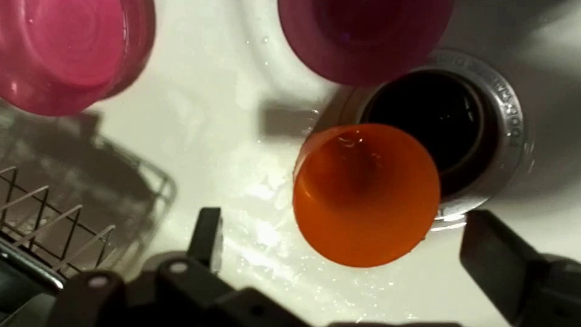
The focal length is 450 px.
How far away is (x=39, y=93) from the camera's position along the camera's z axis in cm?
30.0

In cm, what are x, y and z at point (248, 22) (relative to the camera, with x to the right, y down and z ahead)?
(-2.8, -9.3, 29.7)

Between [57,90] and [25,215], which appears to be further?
[25,215]

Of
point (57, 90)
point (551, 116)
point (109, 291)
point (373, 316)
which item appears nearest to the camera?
point (109, 291)

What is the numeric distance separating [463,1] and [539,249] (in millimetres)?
163

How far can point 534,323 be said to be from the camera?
9.1 centimetres

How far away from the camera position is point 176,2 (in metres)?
0.301

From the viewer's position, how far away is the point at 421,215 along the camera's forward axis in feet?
0.789

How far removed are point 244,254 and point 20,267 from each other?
0.547 ft

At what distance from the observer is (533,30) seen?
26.7 cm

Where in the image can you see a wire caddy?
(44, 214)

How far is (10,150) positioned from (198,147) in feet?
0.502

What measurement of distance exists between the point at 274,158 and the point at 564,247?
193mm

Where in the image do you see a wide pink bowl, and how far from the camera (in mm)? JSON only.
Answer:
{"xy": [57, 30], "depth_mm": 314}

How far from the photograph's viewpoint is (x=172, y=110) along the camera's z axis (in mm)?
322

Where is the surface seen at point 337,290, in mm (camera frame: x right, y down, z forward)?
(35, 94, 334)

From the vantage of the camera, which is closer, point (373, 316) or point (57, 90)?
point (57, 90)

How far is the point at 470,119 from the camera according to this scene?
0.949ft

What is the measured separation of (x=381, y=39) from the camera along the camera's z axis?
27.6cm
